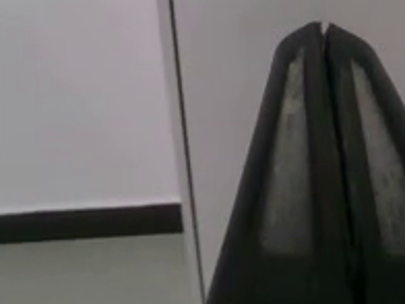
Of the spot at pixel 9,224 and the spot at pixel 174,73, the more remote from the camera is the spot at pixel 9,224.
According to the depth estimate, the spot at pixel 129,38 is 30 inches from the camera.
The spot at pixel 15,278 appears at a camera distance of 39 inches.
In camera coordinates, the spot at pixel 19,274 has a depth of 40 inches.
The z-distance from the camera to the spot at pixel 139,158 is 36 inches.
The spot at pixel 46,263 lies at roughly 40 inches from the camera.
